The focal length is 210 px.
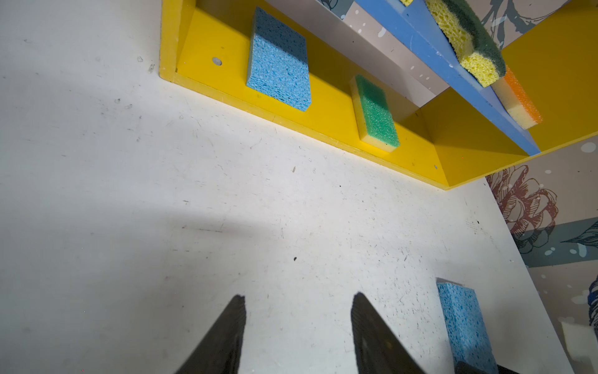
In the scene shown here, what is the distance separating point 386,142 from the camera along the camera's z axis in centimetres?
31.7

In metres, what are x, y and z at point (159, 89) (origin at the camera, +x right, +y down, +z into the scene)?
(-0.121, -0.076, 0.185)

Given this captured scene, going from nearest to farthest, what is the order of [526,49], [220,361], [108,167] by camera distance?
[220,361], [108,167], [526,49]

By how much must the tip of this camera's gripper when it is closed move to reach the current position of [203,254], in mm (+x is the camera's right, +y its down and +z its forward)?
(-69, -1, 61)

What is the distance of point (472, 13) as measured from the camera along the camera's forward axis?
229mm

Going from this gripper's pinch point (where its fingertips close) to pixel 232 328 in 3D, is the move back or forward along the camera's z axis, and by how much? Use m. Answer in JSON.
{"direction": "back", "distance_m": 0.018}

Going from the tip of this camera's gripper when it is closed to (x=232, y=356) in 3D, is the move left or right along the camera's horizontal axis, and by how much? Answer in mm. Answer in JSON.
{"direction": "left", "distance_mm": 23}

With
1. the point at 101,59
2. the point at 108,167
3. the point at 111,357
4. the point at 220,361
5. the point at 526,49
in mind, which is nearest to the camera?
the point at 220,361

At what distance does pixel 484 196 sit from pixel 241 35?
664mm

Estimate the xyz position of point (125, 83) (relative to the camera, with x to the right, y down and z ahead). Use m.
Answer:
(-0.141, -0.076, 0.172)

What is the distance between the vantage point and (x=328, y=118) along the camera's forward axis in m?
0.285

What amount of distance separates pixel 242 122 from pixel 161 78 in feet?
0.252

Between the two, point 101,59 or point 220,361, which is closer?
point 220,361

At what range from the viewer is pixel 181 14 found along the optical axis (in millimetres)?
148

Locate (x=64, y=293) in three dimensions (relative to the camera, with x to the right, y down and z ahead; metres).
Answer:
(-0.126, 0.056, 0.113)

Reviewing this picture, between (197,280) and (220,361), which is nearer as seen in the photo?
(220,361)

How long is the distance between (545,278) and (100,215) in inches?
34.88

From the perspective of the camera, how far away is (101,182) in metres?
0.139

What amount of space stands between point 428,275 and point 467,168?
0.762 feet

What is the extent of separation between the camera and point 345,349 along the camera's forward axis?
18.6cm

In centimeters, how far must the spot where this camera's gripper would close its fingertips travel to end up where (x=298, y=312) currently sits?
9.7

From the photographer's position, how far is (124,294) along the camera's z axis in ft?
0.411

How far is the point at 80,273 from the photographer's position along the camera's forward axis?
119 millimetres

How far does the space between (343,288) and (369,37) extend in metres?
0.603

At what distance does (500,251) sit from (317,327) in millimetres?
526

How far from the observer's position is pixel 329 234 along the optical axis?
0.744 ft

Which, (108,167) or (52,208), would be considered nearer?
(52,208)
